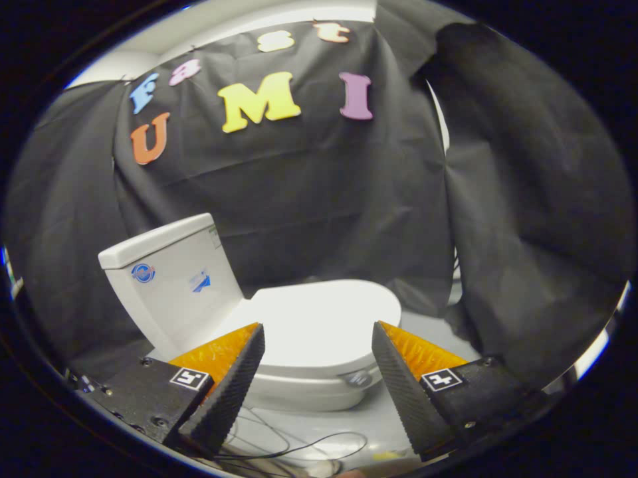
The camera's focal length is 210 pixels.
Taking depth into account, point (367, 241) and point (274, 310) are 0.726 m apart.
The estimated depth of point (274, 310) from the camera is 0.531 m.
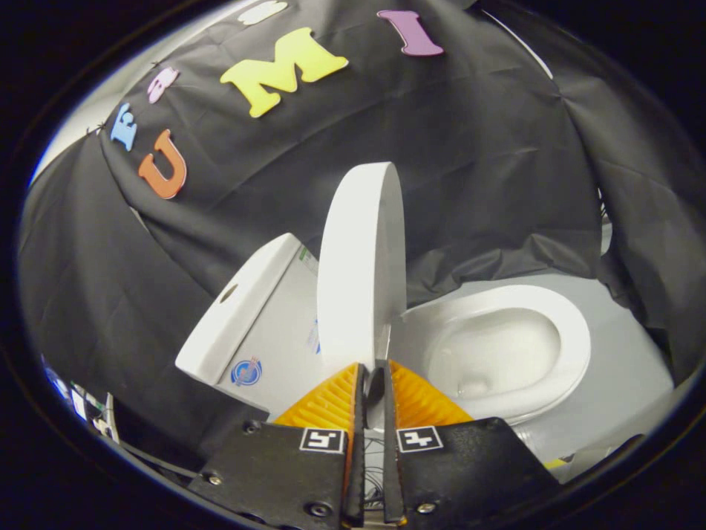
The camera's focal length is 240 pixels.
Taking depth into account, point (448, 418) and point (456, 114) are 0.945 m apart.
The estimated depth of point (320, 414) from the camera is 0.082 m.
